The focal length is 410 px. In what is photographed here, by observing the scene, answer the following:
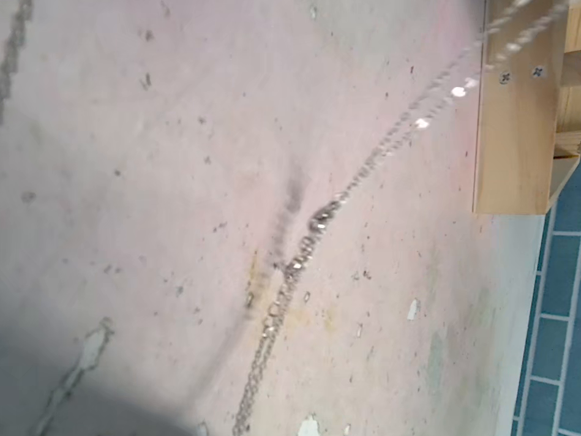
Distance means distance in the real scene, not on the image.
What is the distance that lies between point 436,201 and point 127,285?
189 millimetres

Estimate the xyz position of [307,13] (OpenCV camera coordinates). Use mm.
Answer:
(3, -50, 118)

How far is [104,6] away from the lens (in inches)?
2.66

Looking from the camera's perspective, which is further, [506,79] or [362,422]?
[506,79]

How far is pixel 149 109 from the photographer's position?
75 mm

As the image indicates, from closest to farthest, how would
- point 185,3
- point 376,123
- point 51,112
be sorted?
point 51,112 → point 185,3 → point 376,123

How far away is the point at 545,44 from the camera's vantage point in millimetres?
263

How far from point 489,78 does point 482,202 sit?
6.9cm

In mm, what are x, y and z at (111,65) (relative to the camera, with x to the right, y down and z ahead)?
(-31, -24, 68)

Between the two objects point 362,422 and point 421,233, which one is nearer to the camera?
point 362,422

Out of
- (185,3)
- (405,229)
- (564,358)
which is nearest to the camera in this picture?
(185,3)

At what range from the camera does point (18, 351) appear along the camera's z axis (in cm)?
5.5

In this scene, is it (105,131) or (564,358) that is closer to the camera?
(105,131)

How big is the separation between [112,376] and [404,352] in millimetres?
165

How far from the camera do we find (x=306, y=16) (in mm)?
118

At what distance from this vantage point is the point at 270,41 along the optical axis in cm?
10.5

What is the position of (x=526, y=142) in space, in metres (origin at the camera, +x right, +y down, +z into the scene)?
(0.133, -0.038, 0.273)

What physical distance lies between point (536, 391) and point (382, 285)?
24.78 inches

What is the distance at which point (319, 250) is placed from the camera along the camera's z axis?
0.429 feet

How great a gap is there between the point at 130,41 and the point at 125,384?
0.058 meters

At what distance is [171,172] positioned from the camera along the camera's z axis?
0.262 feet

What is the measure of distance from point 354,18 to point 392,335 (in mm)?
120

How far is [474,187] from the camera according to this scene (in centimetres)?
29.0
